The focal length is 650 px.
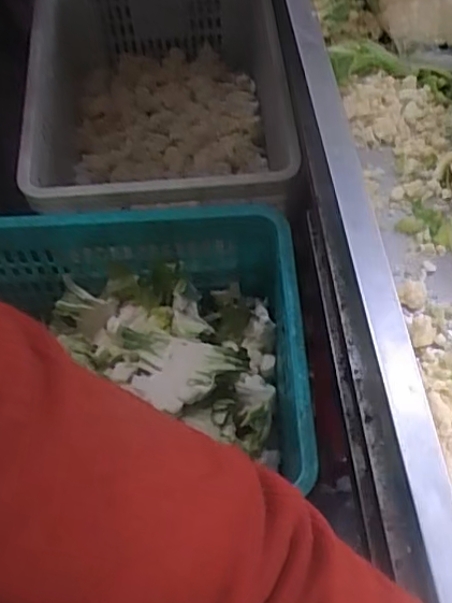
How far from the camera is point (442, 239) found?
593 mm

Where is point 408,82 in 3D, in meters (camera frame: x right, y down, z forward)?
(0.192, -0.231, 0.683)

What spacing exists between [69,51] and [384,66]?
0.703m

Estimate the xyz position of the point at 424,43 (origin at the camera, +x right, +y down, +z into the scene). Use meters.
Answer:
(0.202, -0.261, 0.656)

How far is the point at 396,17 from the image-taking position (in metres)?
0.722

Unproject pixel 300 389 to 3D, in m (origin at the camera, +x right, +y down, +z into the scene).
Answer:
(0.073, 0.087, 0.643)

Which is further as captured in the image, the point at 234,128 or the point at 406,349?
the point at 234,128

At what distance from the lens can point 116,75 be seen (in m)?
1.218

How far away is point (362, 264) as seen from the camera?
50.5cm

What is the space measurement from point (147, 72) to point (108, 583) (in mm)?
1106

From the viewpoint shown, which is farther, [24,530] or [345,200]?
[345,200]

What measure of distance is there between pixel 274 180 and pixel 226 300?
6.82 inches

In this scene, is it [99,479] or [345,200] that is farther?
[345,200]

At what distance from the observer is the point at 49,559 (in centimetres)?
21.9

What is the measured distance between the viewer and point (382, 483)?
490 mm

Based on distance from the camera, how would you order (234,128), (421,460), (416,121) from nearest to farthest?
(421,460) < (416,121) < (234,128)

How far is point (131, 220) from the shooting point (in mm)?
776

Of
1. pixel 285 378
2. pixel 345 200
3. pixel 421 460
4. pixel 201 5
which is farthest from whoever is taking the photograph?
pixel 201 5

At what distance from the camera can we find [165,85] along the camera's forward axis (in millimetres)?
1144

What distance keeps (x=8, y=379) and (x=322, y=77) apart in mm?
519

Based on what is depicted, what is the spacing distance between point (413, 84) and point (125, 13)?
2.160ft

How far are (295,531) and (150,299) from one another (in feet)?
1.786

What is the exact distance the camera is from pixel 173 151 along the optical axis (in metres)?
1.053
